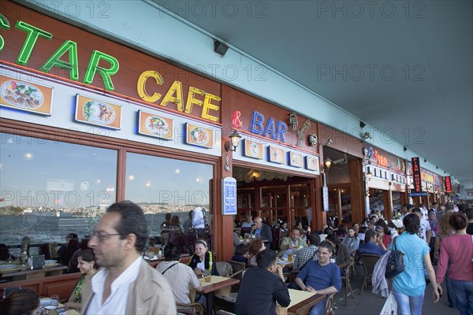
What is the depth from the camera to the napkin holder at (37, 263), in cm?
440.6
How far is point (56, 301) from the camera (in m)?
3.443
